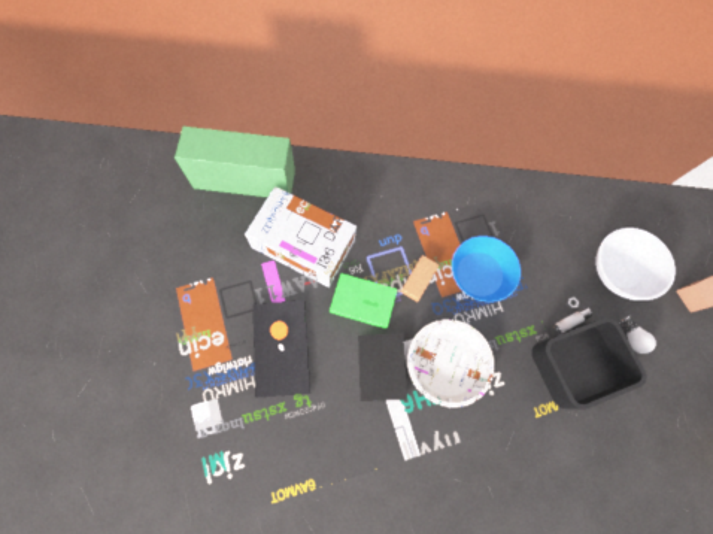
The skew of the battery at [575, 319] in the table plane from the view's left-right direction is 29°.
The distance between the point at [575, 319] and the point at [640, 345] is 8.1 centimetres.
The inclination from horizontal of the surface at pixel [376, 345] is 19°.
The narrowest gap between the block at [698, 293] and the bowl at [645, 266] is 2.7 centimetres.
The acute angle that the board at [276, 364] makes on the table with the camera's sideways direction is 85°.
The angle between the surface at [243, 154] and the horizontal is 0°.
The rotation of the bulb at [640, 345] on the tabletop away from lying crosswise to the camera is 58°.
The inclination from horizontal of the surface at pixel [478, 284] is 1°.
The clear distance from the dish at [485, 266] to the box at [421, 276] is 1.9 centimetres.
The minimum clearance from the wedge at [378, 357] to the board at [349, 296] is 0.9 centimetres.
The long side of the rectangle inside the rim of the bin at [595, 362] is 9.1 centimetres.
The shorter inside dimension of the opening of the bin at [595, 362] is 7.8 centimetres.
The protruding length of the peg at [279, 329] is 0.7 centimetres.
